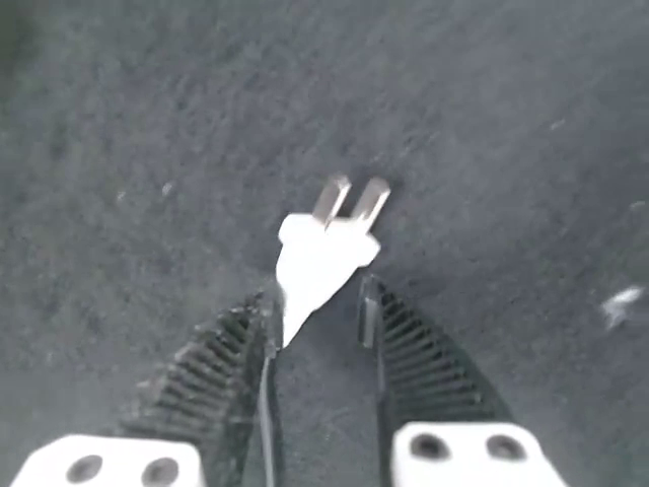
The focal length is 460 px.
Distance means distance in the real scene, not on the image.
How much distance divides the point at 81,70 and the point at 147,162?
0.03 m

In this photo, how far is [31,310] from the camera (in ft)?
0.43

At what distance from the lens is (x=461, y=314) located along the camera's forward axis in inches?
5.26

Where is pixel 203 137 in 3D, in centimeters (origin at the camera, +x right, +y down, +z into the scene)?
(-2.9, -2.5, 11.5)

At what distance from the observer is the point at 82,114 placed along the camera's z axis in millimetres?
113

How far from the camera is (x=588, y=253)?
12.8cm

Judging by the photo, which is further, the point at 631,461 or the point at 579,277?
the point at 631,461

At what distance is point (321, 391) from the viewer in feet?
0.47

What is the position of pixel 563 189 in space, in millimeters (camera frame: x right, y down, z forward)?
(64, -13, 121)

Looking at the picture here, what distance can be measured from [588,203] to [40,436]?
0.18m

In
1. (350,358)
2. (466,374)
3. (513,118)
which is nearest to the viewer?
(466,374)

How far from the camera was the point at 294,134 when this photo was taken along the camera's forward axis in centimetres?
11.5

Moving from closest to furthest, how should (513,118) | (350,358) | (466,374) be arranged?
1. (466,374)
2. (513,118)
3. (350,358)

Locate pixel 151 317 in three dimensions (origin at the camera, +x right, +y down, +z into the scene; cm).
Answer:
(-4.8, 2.3, 13.3)

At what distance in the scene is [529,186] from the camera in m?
0.12

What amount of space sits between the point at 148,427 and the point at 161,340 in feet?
0.19

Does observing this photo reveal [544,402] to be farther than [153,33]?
Yes

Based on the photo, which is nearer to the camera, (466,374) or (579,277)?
(466,374)

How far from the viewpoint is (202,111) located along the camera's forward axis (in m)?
0.11

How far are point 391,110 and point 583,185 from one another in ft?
0.18

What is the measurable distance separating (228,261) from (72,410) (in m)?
0.07

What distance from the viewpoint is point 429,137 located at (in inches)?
4.56

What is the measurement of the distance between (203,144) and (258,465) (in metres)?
0.10
